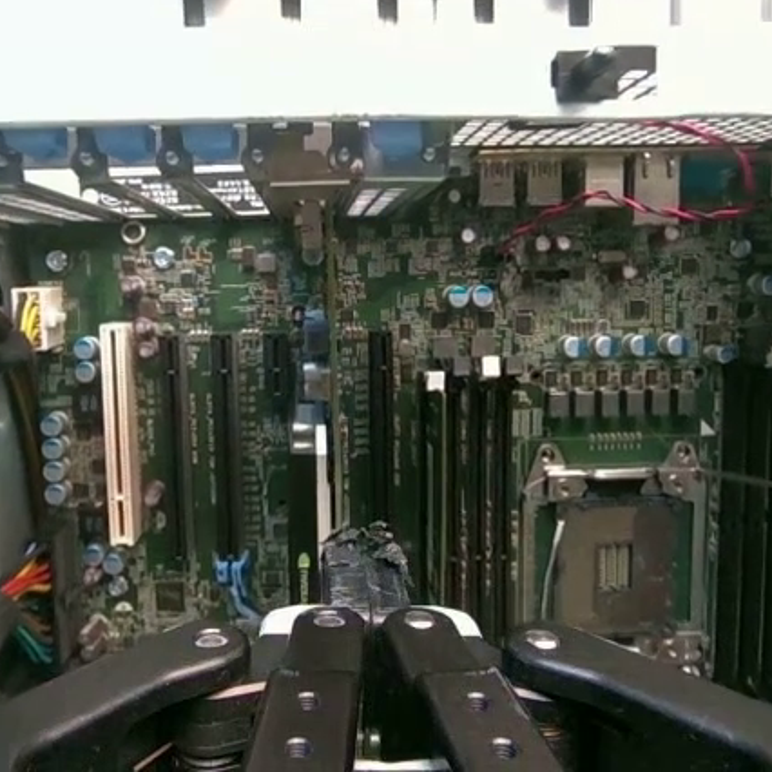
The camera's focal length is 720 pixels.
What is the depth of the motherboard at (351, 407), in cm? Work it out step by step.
Actual size ≈ 27.5 cm
Edges: (42, 403), (725, 414)
Size in pixels = sqrt((725 - 42)^2 + (414 - 403)^2) = 683 px
Distance from the camera = focal length * actual size / size in pixels = 720 * 27.5 / 683 = 29.0 cm
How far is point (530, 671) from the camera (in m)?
0.097
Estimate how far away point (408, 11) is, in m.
0.291
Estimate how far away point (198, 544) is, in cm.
28.9
